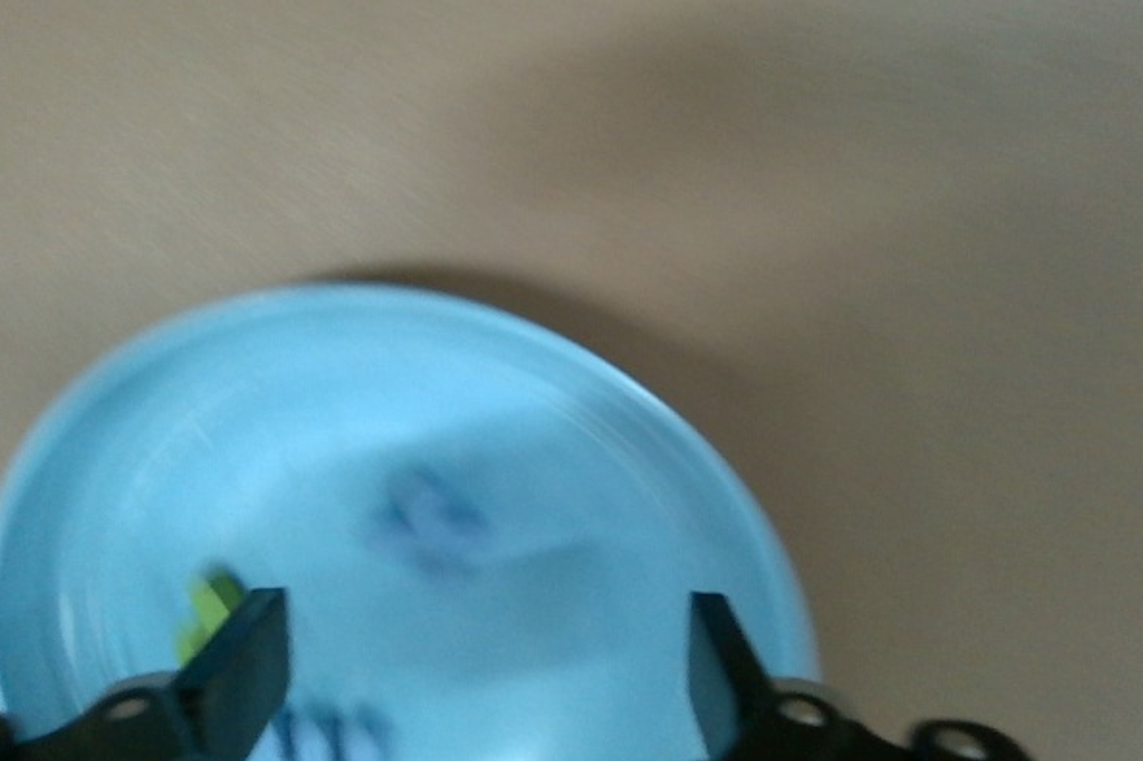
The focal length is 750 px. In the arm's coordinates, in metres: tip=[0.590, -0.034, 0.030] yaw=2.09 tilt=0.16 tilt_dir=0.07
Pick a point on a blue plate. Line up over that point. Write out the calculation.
Blue plate: pixel (486, 521)
Going straight down, the gripper lands at: (503, 568)
Gap right in the image ≈ -0.004 m
Gap up in the image ≈ 0.014 m
Image right, in the arm's axes = (cos(yaw), sin(yaw)) = (cos(2.09), sin(2.09)) = (-0.496, 0.868)
Image up, in the arm's axes = (-sin(yaw), cos(yaw)) = (-0.868, -0.496)
Move = gap right × image right + gap up × image up = -0.004 × (-0.496, 0.868) + 0.014 × (-0.868, -0.496) = (-0.010, -0.010) m
Goal = tip + move = (0.590, -0.034) + (-0.010, -0.010) = (0.580, -0.044) m
Distance to move = √((-0.010)² + (-0.010)²) = 0.014 m
Lined up to begin with (within 0.02 m)? 0.014 < 0.02, so yes
